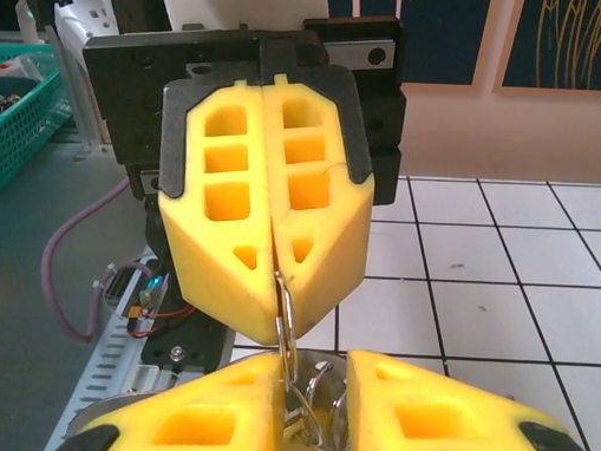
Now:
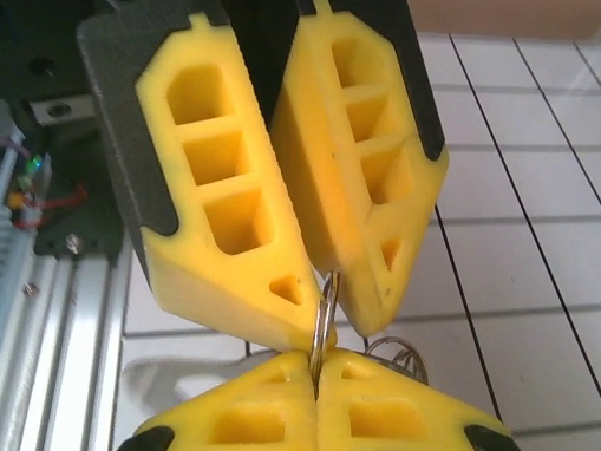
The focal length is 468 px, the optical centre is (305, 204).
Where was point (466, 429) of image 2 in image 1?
on the gripper
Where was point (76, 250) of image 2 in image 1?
[178, 361]
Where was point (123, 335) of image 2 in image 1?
out of view
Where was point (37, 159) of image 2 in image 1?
[157, 278]
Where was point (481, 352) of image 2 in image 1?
out of view
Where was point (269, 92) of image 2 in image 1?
moved
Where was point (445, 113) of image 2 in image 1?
[548, 254]
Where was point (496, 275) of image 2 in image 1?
out of view
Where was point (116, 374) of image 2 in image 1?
out of view
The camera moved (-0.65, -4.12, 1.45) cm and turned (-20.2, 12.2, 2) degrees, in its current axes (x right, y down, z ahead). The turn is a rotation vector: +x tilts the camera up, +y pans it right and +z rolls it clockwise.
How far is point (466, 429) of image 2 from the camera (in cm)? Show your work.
Same point in image 1: it moves with the camera, so can't triangulate
Estimated depth ~ 6.2 cm
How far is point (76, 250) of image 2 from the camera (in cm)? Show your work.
Same point in image 1: (178, 361)
Lens distortion: small
Corrected for the turn = (178, 361) rotated by (20.2, -12.2, -2) degrees = (76, 202)
Disparity in y = 202 - 250 = -48 px
Pixels from centre = 202 - 204 = -2 px
Depth = (focal length * move down - pixels from centre * move ahead) / disparity = (468 * (-4.12) - (-2) * 1.45) / (-48) = (-1928.16 - (-2.9)) / (-48) = -1925.26 / (-48) = 40.1 cm
